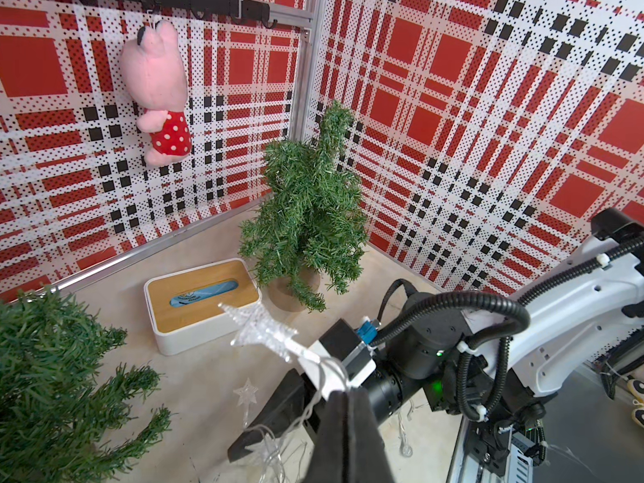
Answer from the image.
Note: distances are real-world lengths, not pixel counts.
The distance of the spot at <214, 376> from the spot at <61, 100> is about 47.0 centimetres.
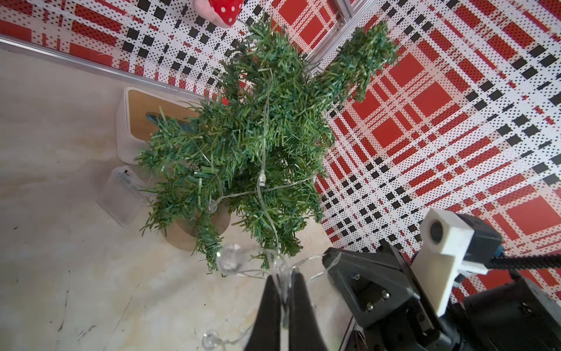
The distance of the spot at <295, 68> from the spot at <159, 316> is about 34.8 centimetres.
